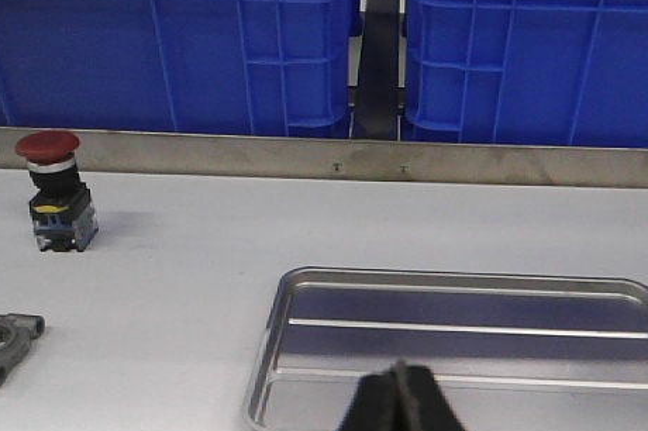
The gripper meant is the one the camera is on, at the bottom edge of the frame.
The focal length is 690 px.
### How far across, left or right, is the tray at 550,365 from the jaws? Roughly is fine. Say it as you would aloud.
Right: nine centimetres

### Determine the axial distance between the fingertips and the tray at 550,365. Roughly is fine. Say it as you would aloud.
Twenty-four centimetres

